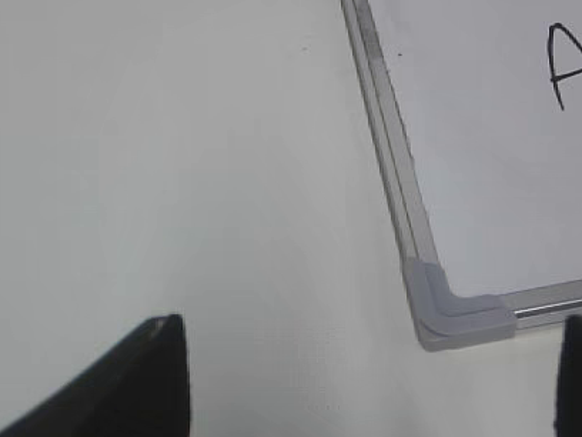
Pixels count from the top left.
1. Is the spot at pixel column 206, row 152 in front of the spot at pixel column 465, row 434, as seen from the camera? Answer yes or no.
no
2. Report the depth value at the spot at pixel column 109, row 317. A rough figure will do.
Roughly 40 centimeters.
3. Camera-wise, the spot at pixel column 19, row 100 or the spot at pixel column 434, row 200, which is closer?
The spot at pixel column 434, row 200, by the look of it.
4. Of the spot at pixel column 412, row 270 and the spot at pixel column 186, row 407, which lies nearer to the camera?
The spot at pixel column 186, row 407, I think.
